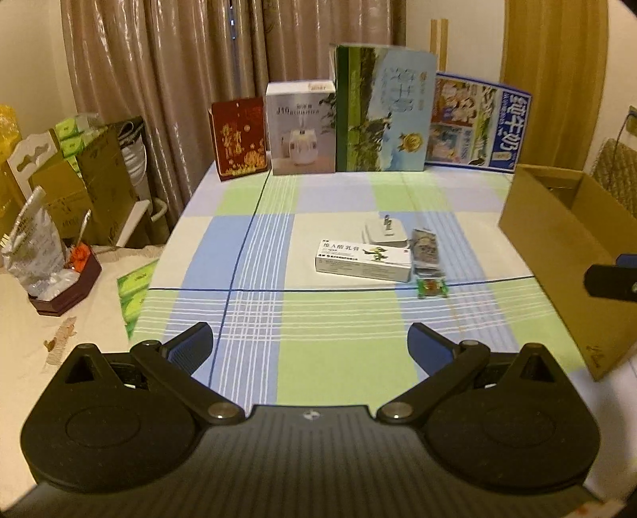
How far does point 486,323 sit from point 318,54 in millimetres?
1333

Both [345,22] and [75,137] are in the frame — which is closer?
[75,137]

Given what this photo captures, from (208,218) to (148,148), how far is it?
118.2 centimetres

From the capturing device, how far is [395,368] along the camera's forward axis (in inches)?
11.37

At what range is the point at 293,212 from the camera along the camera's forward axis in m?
0.507

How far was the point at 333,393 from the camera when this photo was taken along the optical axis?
272mm

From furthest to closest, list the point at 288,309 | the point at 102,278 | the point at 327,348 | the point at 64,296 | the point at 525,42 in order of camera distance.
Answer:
the point at 102,278
the point at 64,296
the point at 525,42
the point at 288,309
the point at 327,348

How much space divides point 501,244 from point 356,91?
0.379 metres

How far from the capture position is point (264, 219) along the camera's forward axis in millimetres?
495

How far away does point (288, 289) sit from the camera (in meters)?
0.381

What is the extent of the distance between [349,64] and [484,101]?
1.073 ft

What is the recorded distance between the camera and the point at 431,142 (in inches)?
23.90

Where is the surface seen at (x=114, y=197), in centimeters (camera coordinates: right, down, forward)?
(-79.4, -22.4, 99.7)

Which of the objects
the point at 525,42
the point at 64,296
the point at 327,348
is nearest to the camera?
the point at 327,348

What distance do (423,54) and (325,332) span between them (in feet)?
1.692

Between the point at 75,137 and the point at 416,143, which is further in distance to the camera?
the point at 75,137

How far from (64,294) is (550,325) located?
3.687 ft

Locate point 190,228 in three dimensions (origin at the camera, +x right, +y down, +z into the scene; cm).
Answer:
(-20.7, -4.3, 48.3)

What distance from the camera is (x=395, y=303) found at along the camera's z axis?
0.357 metres

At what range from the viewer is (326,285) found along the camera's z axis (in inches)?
15.14

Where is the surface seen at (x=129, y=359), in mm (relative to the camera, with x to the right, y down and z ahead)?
(-61, 35, 81)

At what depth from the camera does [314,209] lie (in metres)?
0.514

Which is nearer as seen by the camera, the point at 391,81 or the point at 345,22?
the point at 391,81
